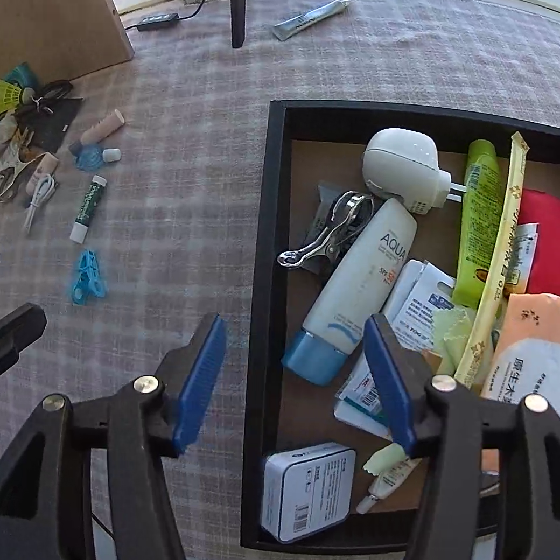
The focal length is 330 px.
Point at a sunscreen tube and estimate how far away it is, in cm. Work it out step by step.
Position in the image: (357, 285)
Edges: (330, 277), (381, 308)
Apparent size = √((381 - 330)² + (308 - 277)²) = 60 px
Real size ≈ 4.2 cm
Distance from the camera = focal length · real size / apparent size = 330 · 4.2 / 60 = 23.1 cm
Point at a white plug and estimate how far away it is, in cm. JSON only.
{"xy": [403, 169], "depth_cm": 22.2}
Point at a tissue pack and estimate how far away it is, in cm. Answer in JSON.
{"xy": [540, 349], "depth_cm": 13.8}
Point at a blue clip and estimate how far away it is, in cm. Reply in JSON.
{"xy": [88, 285], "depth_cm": 26.1}
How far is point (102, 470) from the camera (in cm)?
21.8
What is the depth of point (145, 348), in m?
0.252
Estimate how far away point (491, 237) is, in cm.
22.1
